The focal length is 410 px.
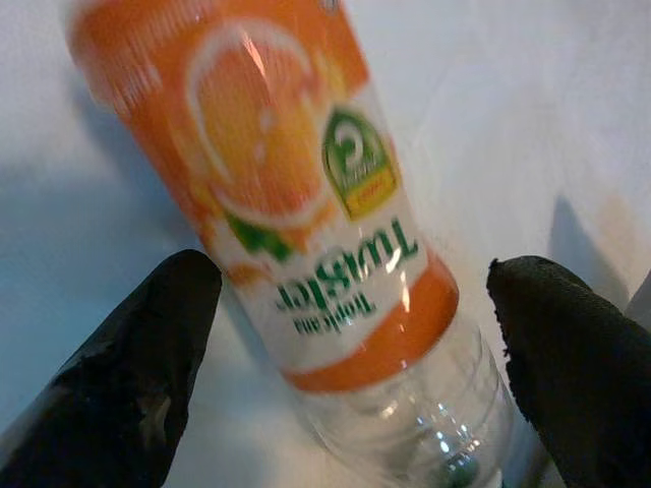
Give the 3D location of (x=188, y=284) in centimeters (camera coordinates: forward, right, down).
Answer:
(8.3, -2.7, 0.9)

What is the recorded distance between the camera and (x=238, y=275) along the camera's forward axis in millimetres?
92

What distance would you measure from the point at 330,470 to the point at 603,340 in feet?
0.328

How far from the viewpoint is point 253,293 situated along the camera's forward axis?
0.093 meters

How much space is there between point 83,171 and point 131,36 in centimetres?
4.6

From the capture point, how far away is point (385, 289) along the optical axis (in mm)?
94

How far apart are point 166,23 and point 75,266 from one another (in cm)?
6.3

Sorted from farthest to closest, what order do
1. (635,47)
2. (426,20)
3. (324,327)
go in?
(635,47) > (426,20) > (324,327)

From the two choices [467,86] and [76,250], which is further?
[467,86]

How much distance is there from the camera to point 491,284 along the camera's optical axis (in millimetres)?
97

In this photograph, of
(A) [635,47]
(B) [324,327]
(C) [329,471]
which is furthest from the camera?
(A) [635,47]

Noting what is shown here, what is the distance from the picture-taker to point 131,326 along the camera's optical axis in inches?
2.62

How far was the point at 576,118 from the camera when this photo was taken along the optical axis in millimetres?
234

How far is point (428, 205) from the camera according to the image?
16.1cm

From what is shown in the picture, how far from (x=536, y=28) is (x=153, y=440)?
0.253 m

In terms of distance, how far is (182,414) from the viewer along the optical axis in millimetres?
73

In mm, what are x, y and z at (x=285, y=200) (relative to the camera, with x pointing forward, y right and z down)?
(79, -7, -8)

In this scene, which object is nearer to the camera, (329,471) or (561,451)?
(561,451)

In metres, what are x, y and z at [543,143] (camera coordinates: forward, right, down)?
(0.212, 0.113, -0.050)

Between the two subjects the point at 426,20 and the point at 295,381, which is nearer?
the point at 295,381

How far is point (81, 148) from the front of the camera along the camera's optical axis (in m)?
0.101

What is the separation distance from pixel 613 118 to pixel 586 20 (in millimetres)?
62

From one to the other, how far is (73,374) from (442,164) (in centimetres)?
14.6
